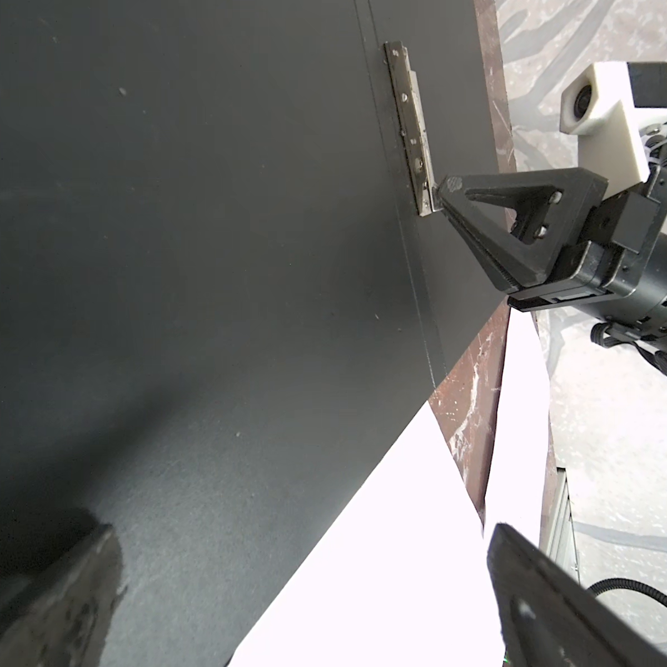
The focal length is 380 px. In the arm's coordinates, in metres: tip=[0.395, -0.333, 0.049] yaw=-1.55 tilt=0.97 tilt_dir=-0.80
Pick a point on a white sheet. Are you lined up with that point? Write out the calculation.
White sheet: pixel (376, 549)
Spot straight below the gripper: (210, 514)
Offset right in the picture ~ 0.102 m
Offset up in the picture ~ -0.039 m
Picture right, in the arm's axes = (cos(yaw), sin(yaw)) = (cos(-1.55), sin(-1.55)) = (0.021, -1.000)
Picture up, in the arm's axes = (-sin(yaw), cos(yaw)) = (1.000, 0.021)
Move = offset right * picture right + offset up * picture up = 0.102 * (0.021, -1.000) + (-0.039) * (1.000, 0.021) = (-0.037, -0.103) m
Goal = tip + move = (0.395, -0.333) + (-0.037, -0.103) = (0.358, -0.436) m
Length of the move = sqrt((-0.037)**2 + (-0.103)**2) = 0.109 m
Lined up (within 0.02 m)? 0.109 >= 0.02, so no
